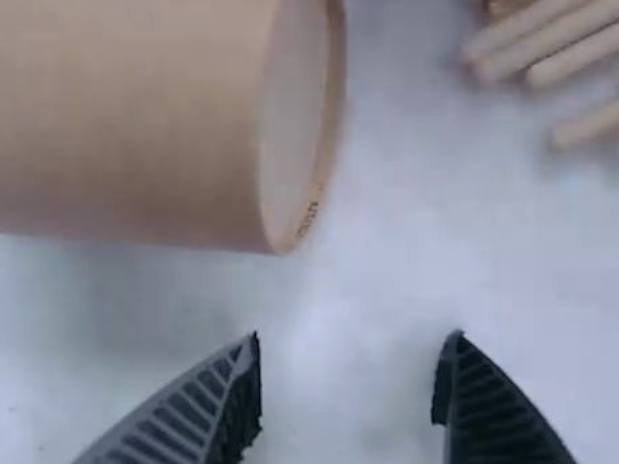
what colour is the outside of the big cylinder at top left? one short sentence It's tan, a light brown.
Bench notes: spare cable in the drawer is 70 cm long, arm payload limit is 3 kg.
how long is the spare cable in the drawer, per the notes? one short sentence The spare cable is 70 cm long.
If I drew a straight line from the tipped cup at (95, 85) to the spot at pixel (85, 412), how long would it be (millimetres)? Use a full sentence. Taking depth into account, the tipped cup at (95, 85) and the spot at pixel (85, 412) are 112 millimetres apart.
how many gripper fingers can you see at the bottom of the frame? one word Two
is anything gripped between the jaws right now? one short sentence No, there's nothing between the jaws.
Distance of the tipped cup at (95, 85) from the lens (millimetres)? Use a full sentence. The depth of the tipped cup at (95, 85) is 94 millimetres.
